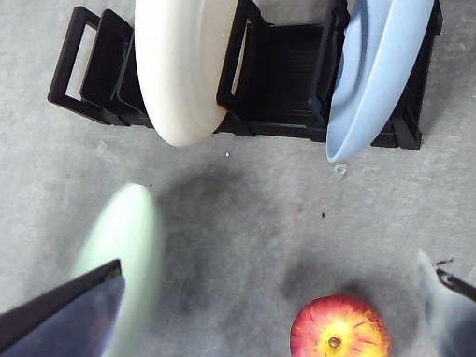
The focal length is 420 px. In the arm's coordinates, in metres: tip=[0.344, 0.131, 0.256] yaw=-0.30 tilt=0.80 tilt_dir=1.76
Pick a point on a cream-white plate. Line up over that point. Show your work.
Cream-white plate: at (185, 43)
Where the gripper would land: (402, 307)
Offset right in the image ≈ -0.100 m
Offset up in the image ≈ 0.165 m
Image right, in the arm's axes = (cos(yaw), sin(yaw)) = (cos(-0.30), sin(-0.30)) = (0.955, -0.296)
Image up, in the arm's axes = (-sin(yaw), cos(yaw)) = (0.296, 0.955)
Move = offset right · image right + offset up · image up = -0.100 · (0.955, -0.296) + 0.165 · (0.296, 0.955) = (-0.047, 0.187) m
New position = tip + move = (0.344, 0.131) + (-0.047, 0.187) = (0.297, 0.318) m
Distance to move = √((-0.047)² + 0.187²) = 0.193 m
Lined up already (within 0.02 m)? 0.193 ≥ 0.02, so no
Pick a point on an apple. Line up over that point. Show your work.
Apple: at (339, 344)
Where the gripper would land: (402, 307)
Offset right in the image ≈ -0.036 m
Offset up in the image ≈ -0.027 m
Image right, in the arm's axes = (cos(yaw), sin(yaw)) = (cos(-0.30), sin(-0.30)) = (0.955, -0.296)
Image up, in the arm's axes = (-sin(yaw), cos(yaw)) = (0.296, 0.955)
Move = offset right · image right + offset up · image up = -0.036 · (0.955, -0.296) + (-0.027) · (0.296, 0.955) = (-0.042, -0.015) m
New position = tip + move = (0.344, 0.131) + (-0.042, -0.015) = (0.302, 0.116) m
Distance to move = √((-0.042)² + (-0.015)²) = 0.045 m
Lined up already (within 0.02 m)? 0.045 ≥ 0.02, so no
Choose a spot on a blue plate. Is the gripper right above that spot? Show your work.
Blue plate: at (380, 51)
Where the gripper would land: (402, 307)
Offset right in the image ≈ 0.028 m, after correcting for the viewing angle (in raw pixels, the point is left of the landing spot)
Offset up in the image ≈ 0.115 m
Image right, in the arm's axes = (cos(yaw), sin(yaw)) = (cos(-0.30), sin(-0.30)) = (0.955, -0.296)
Image up, in the arm's axes = (-sin(yaw), cos(yaw)) = (0.296, 0.955)
Move = offset right · image right + offset up · image up = 0.028 · (0.955, -0.296) + 0.115 · (0.296, 0.955) = (0.061, 0.102) m
New position = tip + move = (0.344, 0.131) + (0.061, 0.102) = (0.405, 0.233) m
Distance to move = √(0.061² + 0.102²) = 0.119 m
Lined up (within 0.02 m)? 0.119 ≥ 0.02, so no
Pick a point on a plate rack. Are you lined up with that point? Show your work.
Plate rack: at (277, 71)
Where the gripper would land: (402, 307)
Offset right in the image ≈ -0.102 m
Offset up in the image ≈ 0.233 m
Image right, in the arm's axes = (cos(yaw), sin(yaw)) = (cos(-0.30), sin(-0.30)) = (0.955, -0.296)
Image up, in the arm's axes = (-sin(yaw), cos(yaw)) = (0.296, 0.955)
Move = offset right · image right + offset up · image up = -0.102 · (0.955, -0.296) + 0.233 · (0.296, 0.955) = (-0.028, 0.253) m
New position = tip + move = (0.344, 0.131) + (-0.028, 0.253) = (0.316, 0.384) m
Distance to move = √((-0.028)² + 0.253²) = 0.255 m
Lined up (within 0.02 m)? 0.255 ≥ 0.02, so no
